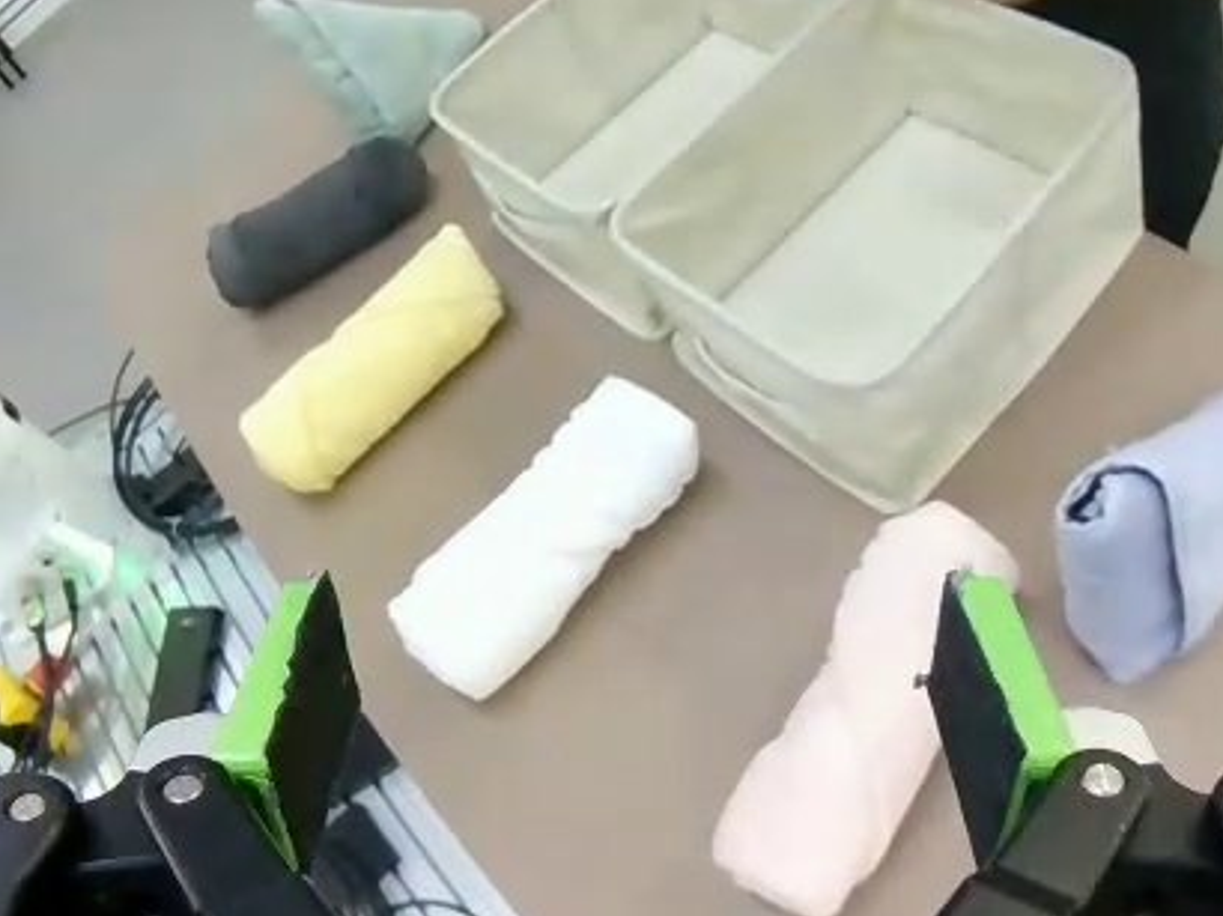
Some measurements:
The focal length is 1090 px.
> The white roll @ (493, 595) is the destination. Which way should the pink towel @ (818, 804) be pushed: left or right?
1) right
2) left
2)
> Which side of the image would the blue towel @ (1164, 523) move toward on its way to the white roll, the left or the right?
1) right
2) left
2)
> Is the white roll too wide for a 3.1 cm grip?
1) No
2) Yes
2)
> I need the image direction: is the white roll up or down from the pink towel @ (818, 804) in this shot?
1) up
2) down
1)
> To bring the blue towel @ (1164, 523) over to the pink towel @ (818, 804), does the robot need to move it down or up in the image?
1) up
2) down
2)
